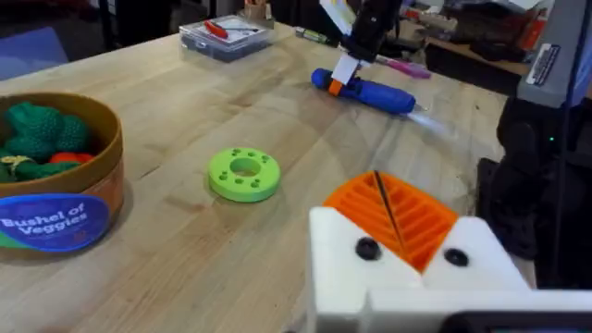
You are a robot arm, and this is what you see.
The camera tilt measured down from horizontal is 37°.
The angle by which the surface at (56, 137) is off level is 72°.
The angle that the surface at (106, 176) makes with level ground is 86°.
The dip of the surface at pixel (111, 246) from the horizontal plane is 0°.
